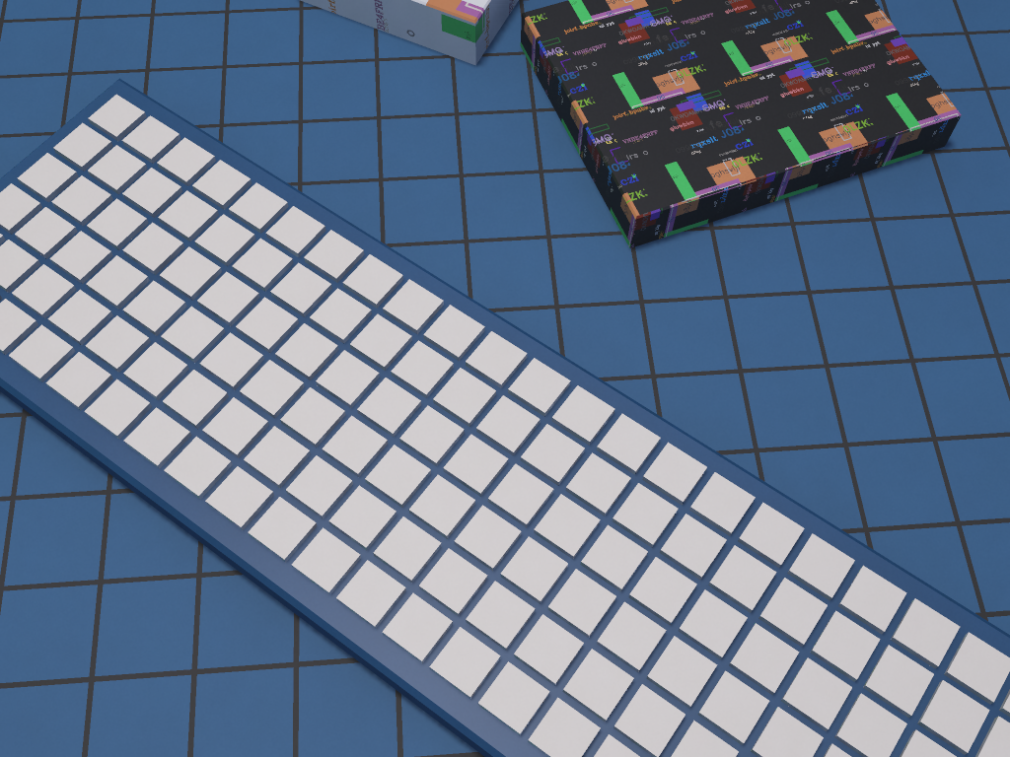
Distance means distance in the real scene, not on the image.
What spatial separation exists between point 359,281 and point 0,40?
21.6 centimetres

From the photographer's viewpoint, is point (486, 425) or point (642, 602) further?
point (486, 425)

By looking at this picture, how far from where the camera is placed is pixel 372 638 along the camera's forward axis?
373 mm

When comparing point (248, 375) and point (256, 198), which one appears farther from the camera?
point (256, 198)

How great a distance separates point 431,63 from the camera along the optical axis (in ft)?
1.68

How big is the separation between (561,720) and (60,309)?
23.3cm

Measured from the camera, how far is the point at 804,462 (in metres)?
0.42

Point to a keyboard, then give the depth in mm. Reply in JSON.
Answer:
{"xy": [451, 477], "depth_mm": 401}

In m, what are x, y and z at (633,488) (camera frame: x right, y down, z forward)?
(0.044, 0.038, 0.400)

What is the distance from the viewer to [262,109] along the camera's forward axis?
1.628ft

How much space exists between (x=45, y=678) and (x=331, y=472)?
113mm

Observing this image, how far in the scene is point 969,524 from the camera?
411mm

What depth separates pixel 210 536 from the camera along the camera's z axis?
389mm

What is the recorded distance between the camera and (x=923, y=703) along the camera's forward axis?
36.6 cm

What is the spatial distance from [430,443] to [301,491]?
0.05 meters

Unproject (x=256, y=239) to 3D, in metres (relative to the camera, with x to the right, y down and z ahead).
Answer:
(-0.095, -0.054, 0.447)

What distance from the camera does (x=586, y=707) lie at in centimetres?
36.2

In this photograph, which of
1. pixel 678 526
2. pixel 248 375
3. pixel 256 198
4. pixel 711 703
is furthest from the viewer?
pixel 256 198
